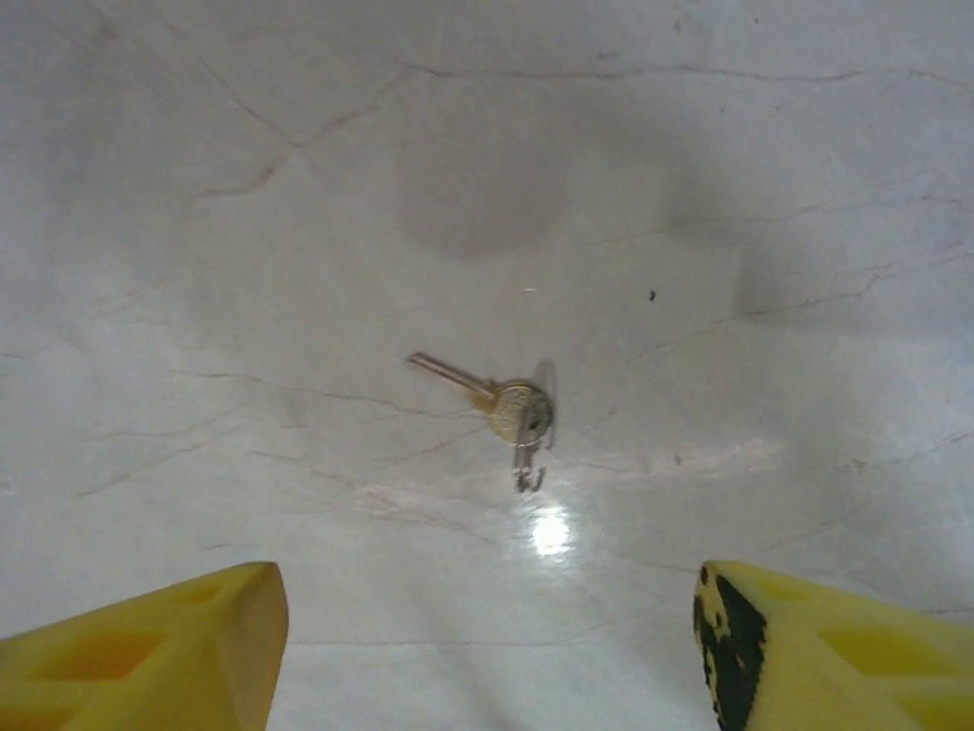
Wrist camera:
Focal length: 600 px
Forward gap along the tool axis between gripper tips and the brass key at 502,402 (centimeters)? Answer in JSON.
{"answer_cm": 6.5}
